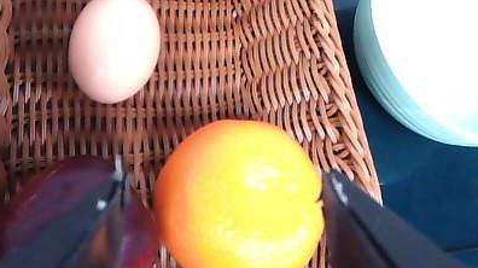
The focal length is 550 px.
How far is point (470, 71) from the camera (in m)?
0.39
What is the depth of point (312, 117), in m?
0.29
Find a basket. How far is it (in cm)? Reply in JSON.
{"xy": [251, 51], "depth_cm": 32.3}
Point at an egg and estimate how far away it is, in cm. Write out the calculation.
Pixel: (114, 50)
Opposite edges: (69, 46), (159, 46)
Size in the image = 159 - 69 = 90 px
True size ≈ 4.3 cm
Depth = focal length * true size / size in the image = 550 * 4.3 / 90 = 26.3 cm
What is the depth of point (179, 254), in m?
0.23
